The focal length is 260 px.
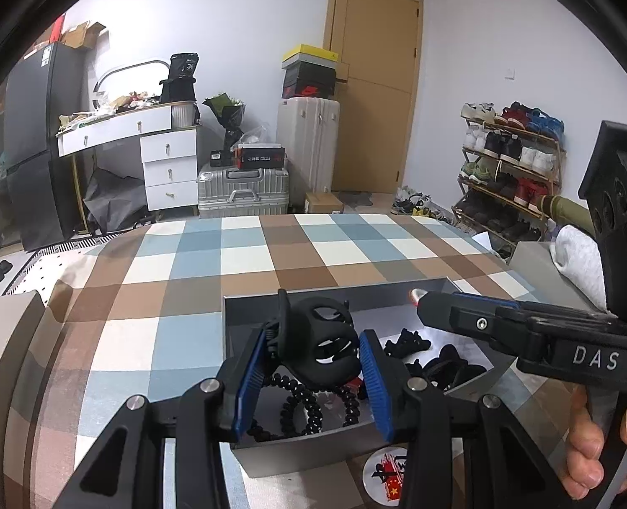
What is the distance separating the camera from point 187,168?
1308 millimetres

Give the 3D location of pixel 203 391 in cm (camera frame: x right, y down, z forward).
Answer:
(-3.5, 4.3, 6.8)

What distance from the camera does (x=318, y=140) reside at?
142.3 centimetres

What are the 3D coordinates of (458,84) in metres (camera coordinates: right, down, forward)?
(1.123, -1.358, 1.460)

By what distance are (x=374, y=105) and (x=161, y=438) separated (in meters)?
2.33

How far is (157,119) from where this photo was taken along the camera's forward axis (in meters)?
1.08

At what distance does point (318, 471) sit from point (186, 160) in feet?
5.02

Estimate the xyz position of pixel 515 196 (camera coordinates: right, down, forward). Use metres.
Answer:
(1.112, -0.346, 1.083)

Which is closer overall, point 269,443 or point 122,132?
point 269,443

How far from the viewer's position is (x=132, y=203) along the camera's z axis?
1302 mm

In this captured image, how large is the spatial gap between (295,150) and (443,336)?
1.40m

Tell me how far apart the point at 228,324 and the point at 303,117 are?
4.692 ft

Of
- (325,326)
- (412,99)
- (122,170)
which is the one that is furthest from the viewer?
(412,99)

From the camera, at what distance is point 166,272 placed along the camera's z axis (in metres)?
0.28

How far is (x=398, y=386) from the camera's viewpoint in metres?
0.07

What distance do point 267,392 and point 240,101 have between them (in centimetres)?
174.9

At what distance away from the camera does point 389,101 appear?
74.57 inches

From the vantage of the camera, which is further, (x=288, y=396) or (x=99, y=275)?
(x=99, y=275)

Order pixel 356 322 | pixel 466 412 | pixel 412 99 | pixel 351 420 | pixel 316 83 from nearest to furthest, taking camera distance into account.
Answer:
pixel 466 412
pixel 351 420
pixel 356 322
pixel 316 83
pixel 412 99

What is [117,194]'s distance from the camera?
1.29 meters

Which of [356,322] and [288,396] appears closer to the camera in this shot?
[288,396]

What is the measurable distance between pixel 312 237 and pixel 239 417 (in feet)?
1.10

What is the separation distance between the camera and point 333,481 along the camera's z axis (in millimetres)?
108
